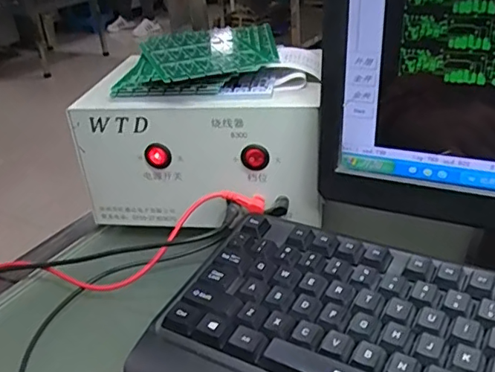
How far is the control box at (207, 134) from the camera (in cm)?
46.8
